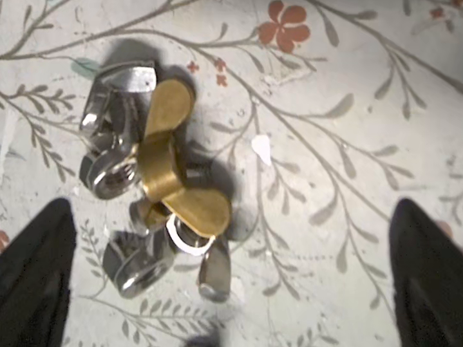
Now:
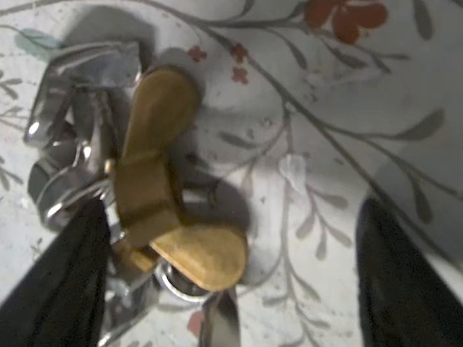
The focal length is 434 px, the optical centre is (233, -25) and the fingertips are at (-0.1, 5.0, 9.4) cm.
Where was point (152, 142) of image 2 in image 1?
[164, 129]
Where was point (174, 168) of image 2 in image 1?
[180, 151]
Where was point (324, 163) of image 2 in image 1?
[281, 139]
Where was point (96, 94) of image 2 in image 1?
[127, 99]
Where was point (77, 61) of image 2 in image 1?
[114, 74]
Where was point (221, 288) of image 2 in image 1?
[214, 237]
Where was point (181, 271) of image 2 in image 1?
[185, 224]
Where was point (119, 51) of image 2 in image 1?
[141, 67]
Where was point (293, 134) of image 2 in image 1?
[259, 119]
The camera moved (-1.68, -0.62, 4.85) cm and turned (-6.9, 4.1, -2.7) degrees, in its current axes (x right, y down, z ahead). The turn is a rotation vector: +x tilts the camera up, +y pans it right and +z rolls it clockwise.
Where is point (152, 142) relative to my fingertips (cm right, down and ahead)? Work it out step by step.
Same point in image 1: (164, 129)
Lens distortion: small
Without the rotation = (164, 129) rotated by (6.9, -4.1, 2.7) degrees = (129, 70)
Parallax in y = 70 - 142 = -72 px
Pixels from centre = 70 - (-25) = 95 px
Depth = (focal length * move down - pixels from centre * move ahead) / parallax = (434 * (-0.62) - 95 * 4.85) / (-72) = (-269.08 - 460.75) / (-72) = -729.83 / (-72) = 10.1 cm
Right of the camera: about -1.9 cm
Down from the camera: about 3.6 cm
From the fingertips = (right, down, depth) - fingertips = (-1.9, 3.6, 10.1) - (-0.1, 5.0, 9.4) = (-1.8, -1.4, 0.7) cm
Is that point where the fingertips would close? maybe
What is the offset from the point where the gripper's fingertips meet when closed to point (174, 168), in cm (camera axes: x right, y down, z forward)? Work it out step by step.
Same point in image 1: (180, 151)
Lens distortion: small
Without the rotation = (180, 151) rotated by (6.9, -4.1, 2.7) degrees = (144, 91)
Parallax in y = 91 - 168 = -77 px
Pixels from centre = 91 - (-25) = 116 px
Depth = (focal length * move down - pixels from centre * move ahead) / parallax = (434 * (-0.62) - 116 * 4.85) / (-77) = (-269.08 - 562.6) / (-77) = -831.68 / (-77) = 10.8 cm
Right of the camera: about -1.5 cm
Down from the camera: about 4.5 cm
From the fingertips = (right, down, depth) - fingertips = (-1.5, 4.5, 10.8) - (-0.1, 5.0, 9.4) = (-1.4, -0.5, 1.4) cm
Is that point where the fingertips would close? maybe
